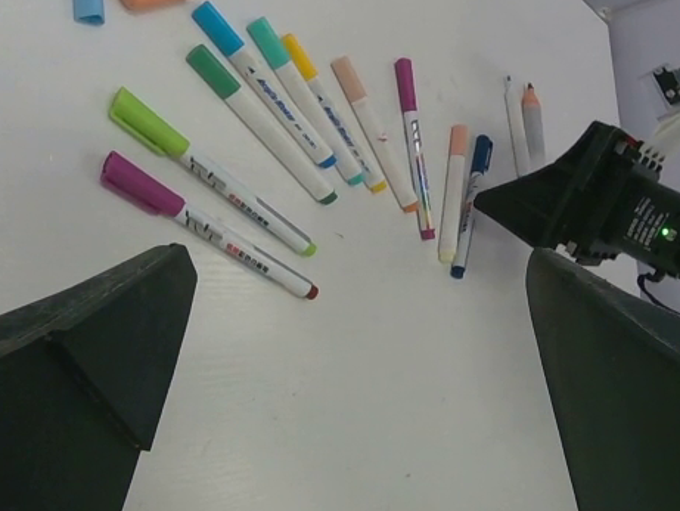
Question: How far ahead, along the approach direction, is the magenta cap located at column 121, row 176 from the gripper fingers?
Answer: 8.8 cm.

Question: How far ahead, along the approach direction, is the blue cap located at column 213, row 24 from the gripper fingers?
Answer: 19.0 cm.

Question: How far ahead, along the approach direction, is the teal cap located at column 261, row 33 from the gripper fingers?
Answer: 20.9 cm.

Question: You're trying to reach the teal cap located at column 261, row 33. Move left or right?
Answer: Left.

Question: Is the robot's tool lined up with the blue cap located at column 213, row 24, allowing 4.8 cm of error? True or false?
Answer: False.

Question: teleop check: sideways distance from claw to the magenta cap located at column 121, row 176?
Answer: Left: 11.2 cm.

